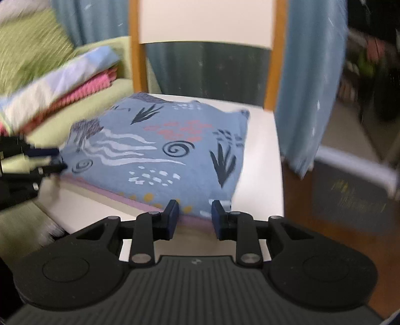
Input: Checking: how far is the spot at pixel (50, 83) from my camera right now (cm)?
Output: Its depth is about 39 cm.
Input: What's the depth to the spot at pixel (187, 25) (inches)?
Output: Estimated at 15 in.
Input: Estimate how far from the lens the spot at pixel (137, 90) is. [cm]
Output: 53 cm.
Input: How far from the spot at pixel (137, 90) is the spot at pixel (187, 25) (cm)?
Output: About 25 cm, straight-line.
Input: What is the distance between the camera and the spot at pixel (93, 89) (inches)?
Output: Looks like 22 in.
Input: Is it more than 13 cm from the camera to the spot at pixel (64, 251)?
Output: No
